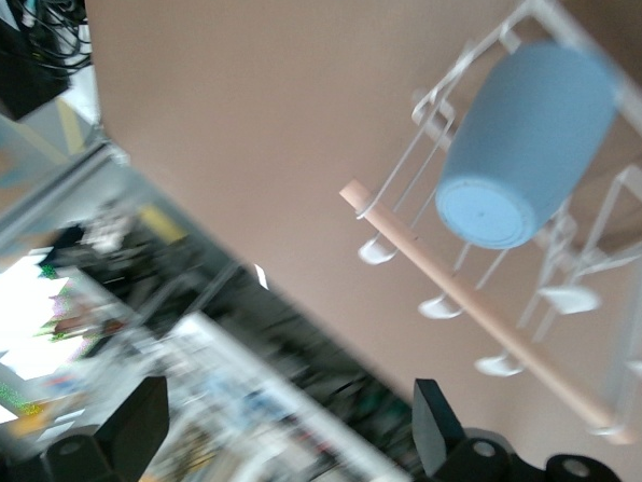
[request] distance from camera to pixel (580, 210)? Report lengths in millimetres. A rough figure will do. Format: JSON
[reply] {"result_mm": 368}
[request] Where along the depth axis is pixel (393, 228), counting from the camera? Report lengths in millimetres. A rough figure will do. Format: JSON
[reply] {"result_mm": 241}
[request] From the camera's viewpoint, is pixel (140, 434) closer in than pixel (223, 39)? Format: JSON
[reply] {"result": true}
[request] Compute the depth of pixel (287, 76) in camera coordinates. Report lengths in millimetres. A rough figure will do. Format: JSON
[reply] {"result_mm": 439}
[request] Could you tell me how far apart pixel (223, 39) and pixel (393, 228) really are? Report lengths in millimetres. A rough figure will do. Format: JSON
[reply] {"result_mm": 330}
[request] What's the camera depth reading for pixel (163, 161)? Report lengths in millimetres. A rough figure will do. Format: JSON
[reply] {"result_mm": 757}
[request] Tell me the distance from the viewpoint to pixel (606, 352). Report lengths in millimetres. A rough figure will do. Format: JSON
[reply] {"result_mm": 486}
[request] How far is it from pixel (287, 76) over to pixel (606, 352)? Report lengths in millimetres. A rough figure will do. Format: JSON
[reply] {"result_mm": 481}
